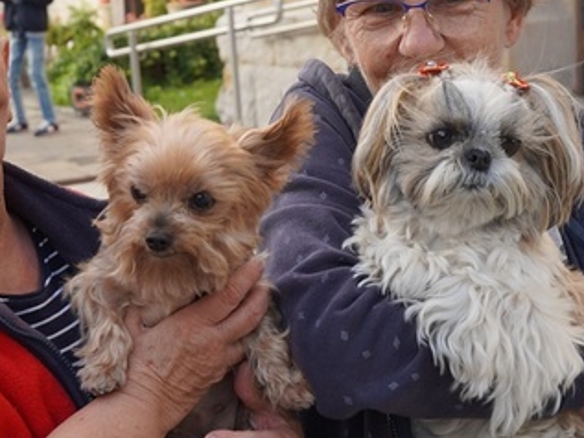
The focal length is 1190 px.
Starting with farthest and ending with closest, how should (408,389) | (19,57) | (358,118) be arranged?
(19,57), (358,118), (408,389)

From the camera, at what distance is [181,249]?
1.99 m

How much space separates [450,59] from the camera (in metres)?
2.24

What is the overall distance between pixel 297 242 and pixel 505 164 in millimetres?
387

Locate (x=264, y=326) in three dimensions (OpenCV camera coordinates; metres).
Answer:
(-0.05, 0.19, 2.08)

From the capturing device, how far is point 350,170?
2.14m

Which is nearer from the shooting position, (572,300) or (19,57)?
(572,300)

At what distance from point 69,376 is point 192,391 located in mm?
205

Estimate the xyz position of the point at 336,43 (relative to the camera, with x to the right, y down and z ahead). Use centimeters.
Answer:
(9, -36, 244)

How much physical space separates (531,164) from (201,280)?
59cm

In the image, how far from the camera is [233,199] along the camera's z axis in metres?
2.06

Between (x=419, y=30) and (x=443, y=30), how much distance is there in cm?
5

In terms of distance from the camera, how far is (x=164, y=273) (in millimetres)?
2026

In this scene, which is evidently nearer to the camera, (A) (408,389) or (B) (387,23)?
(A) (408,389)

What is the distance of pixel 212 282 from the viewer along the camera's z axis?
205 centimetres

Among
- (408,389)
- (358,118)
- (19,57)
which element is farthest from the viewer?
(19,57)

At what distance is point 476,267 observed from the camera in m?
1.96

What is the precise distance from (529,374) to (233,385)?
0.54 m

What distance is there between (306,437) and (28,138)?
40.7 ft

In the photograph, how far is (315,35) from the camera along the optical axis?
11068 millimetres

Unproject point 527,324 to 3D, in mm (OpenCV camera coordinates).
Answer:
(381, 171, 1914)

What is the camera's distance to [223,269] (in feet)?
6.69
